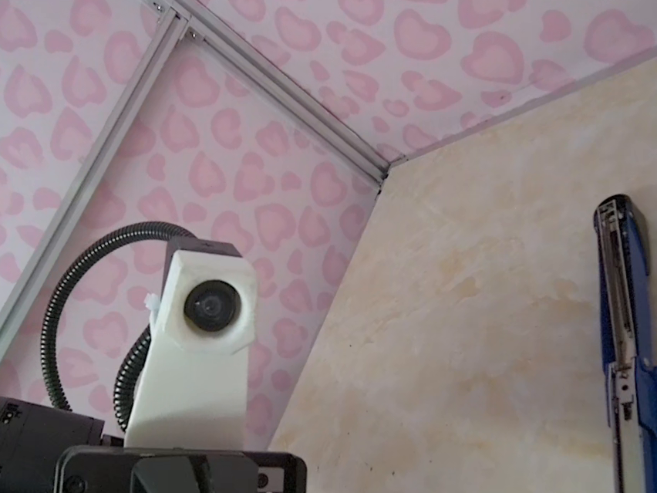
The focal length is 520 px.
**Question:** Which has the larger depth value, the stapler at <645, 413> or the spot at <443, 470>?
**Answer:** the spot at <443, 470>

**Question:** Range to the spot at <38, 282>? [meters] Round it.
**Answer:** about 0.64 m

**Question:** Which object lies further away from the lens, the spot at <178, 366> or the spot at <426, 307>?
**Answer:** the spot at <426, 307>

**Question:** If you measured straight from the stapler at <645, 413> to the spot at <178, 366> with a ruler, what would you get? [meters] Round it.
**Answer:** about 0.30 m

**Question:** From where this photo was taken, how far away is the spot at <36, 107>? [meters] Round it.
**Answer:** about 0.69 m

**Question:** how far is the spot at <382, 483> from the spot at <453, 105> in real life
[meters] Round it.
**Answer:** about 0.48 m

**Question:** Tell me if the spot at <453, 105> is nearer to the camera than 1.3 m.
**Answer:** yes

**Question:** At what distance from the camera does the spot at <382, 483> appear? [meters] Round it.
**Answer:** about 0.51 m

